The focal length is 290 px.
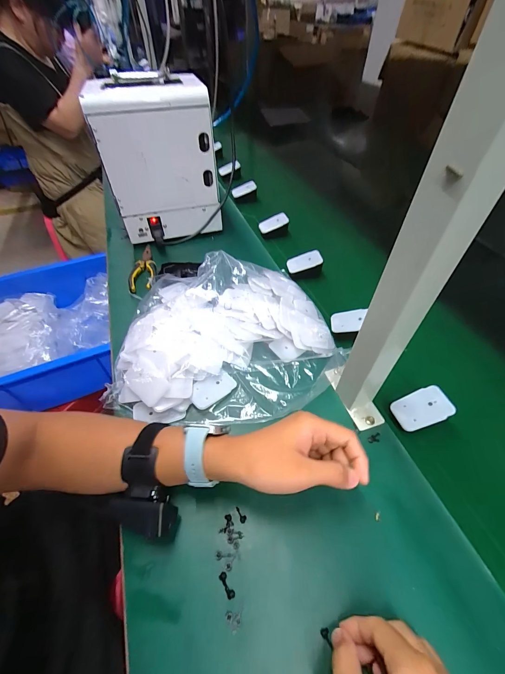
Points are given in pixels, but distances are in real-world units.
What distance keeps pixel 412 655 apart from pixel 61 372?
69.4 cm

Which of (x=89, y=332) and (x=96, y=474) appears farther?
(x=89, y=332)

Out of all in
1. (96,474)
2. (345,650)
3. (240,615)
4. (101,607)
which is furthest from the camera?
(101,607)

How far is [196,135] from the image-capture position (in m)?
0.543

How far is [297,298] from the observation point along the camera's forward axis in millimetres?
518

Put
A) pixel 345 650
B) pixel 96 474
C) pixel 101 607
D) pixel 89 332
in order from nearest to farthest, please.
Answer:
pixel 345 650 → pixel 96 474 → pixel 101 607 → pixel 89 332

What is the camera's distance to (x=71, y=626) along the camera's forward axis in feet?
1.219

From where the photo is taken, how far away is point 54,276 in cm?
84.9

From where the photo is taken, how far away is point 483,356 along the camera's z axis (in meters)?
0.621

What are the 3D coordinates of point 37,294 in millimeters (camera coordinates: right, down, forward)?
(-619, -123, 844)

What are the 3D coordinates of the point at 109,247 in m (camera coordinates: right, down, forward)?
(-0.346, -0.216, 0.712)

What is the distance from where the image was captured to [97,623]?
379 millimetres

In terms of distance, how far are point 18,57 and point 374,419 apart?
4.776 ft

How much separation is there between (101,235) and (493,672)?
1.527 meters

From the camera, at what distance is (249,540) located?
0.311 m

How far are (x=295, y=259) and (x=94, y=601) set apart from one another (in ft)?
2.070

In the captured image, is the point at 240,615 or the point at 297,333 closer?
the point at 240,615

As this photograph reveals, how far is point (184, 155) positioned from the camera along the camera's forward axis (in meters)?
0.567

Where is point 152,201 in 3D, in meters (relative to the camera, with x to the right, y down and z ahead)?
(-0.209, -0.283, 0.615)

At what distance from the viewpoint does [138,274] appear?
2.006 feet

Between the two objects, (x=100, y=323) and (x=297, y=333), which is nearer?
(x=297, y=333)

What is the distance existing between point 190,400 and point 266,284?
25.3 cm

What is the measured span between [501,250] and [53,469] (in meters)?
0.932
